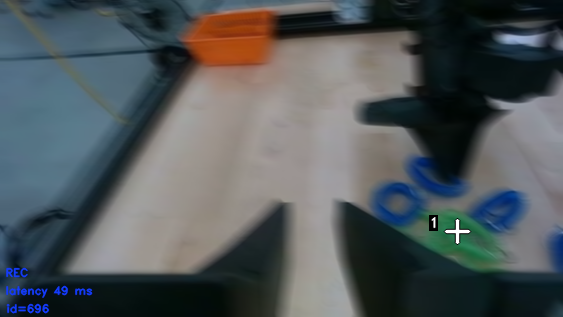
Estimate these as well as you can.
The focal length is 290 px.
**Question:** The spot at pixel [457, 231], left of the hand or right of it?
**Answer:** Should be right.

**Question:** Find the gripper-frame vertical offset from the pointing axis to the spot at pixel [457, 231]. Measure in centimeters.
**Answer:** It's 8.7 cm down.

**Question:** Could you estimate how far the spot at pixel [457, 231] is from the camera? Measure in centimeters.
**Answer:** I'd estimate 24.8 cm.

